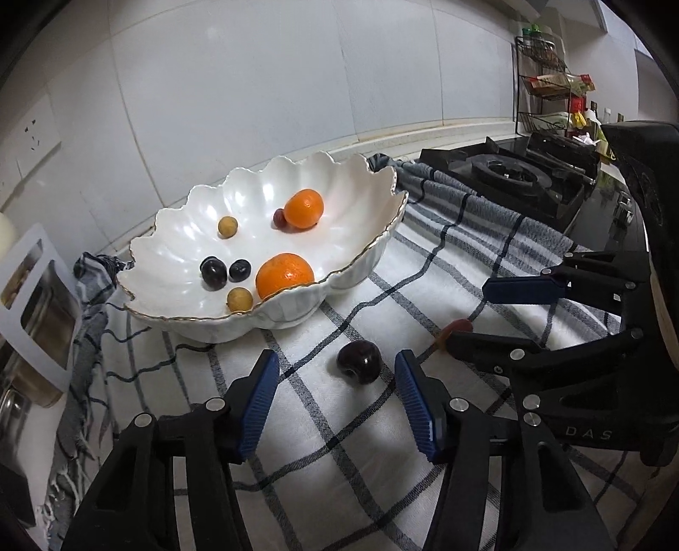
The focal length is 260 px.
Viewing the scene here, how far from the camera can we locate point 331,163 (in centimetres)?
30.3

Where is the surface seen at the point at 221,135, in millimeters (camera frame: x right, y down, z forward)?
(-162, -215, 297)

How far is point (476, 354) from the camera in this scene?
4.61 inches

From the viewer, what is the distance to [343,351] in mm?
159

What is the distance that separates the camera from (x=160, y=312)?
0.555ft

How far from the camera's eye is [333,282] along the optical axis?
0.15 metres

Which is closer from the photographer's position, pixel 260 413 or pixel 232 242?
pixel 260 413

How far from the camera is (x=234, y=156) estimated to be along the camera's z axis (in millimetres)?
327

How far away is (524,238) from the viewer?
20.0 centimetres

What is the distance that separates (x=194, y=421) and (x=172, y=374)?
15.6cm

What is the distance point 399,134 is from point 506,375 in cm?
48.6

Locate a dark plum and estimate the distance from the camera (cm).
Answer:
(359, 361), 15.3 cm

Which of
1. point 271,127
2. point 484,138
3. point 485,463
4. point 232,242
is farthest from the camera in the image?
point 484,138

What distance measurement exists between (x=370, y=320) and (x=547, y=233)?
19.0 cm

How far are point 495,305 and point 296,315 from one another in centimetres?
15.6

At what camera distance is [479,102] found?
501 millimetres

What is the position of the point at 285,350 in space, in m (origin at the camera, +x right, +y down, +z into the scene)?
(-0.038, 0.047, 0.188)

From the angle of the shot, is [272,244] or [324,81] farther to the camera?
[324,81]
